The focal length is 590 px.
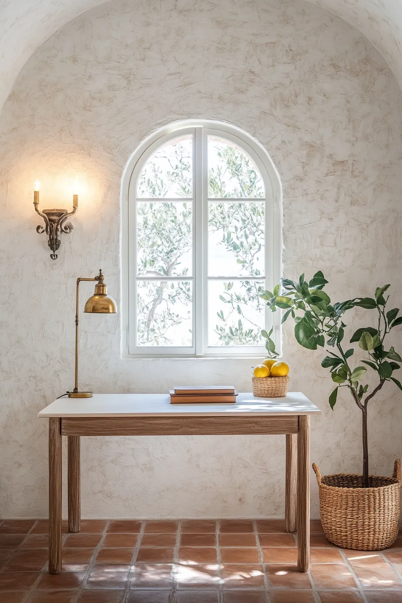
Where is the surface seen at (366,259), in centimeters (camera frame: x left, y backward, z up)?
(-101, -362, 26)

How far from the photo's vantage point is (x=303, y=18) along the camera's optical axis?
11.9ft

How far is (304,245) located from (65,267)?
1.47 metres

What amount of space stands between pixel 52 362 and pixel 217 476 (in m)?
1.23

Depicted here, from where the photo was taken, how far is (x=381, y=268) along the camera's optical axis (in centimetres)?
362

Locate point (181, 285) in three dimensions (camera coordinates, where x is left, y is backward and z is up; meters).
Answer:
(0.13, -3.74, 0.10)

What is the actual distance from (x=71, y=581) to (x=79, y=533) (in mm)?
620

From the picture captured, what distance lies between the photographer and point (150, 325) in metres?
3.73

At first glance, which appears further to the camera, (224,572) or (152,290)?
(152,290)

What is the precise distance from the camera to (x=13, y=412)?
360 centimetres

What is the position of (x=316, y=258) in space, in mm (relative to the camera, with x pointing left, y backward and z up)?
(-706, -3625, 266)

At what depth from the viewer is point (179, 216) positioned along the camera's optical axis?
12.3 ft

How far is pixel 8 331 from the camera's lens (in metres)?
3.61

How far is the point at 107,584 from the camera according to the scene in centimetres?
272

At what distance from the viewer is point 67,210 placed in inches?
142

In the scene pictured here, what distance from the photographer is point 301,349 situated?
3.62 m

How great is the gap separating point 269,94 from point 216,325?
1.46 metres

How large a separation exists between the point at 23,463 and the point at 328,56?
311cm

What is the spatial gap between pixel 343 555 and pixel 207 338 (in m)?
1.45

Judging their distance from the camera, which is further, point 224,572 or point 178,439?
point 178,439
